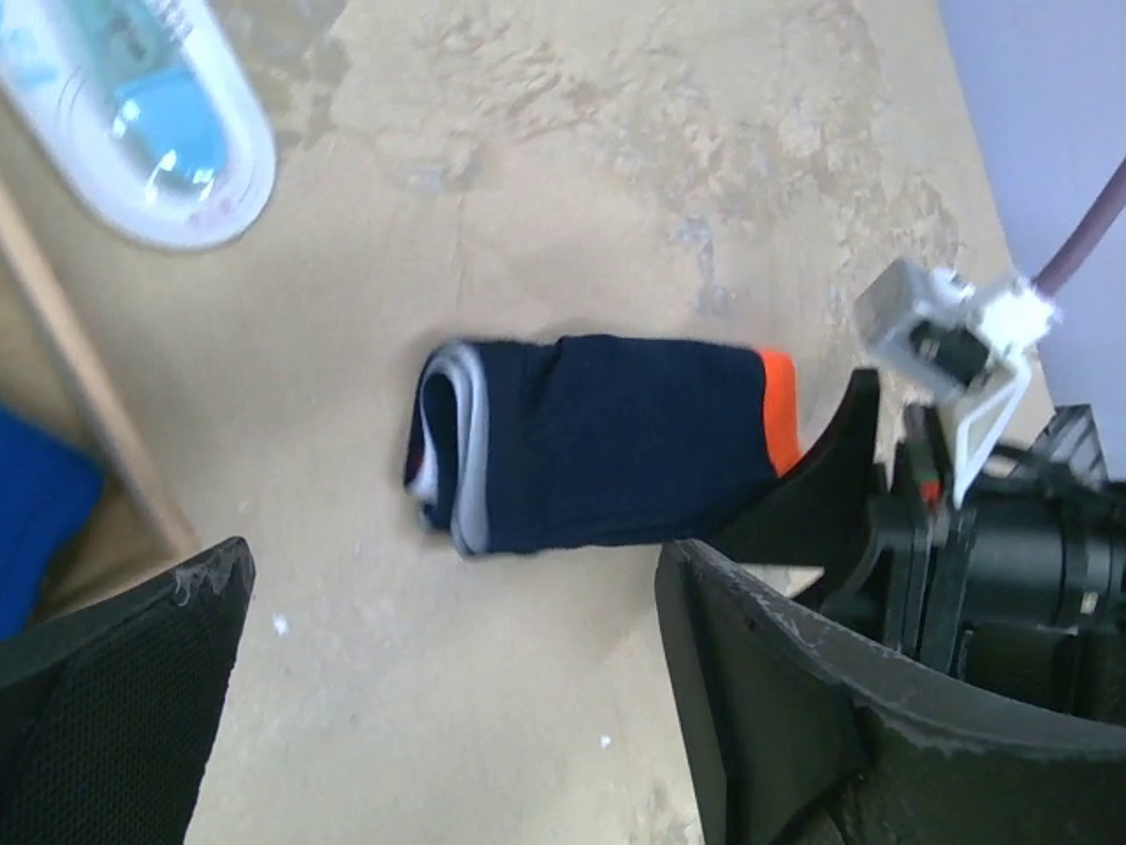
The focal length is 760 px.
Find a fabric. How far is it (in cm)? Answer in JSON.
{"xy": [599, 439], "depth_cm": 32.7}
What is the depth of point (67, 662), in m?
0.085
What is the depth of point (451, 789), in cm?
30.1
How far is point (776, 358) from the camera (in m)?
0.395
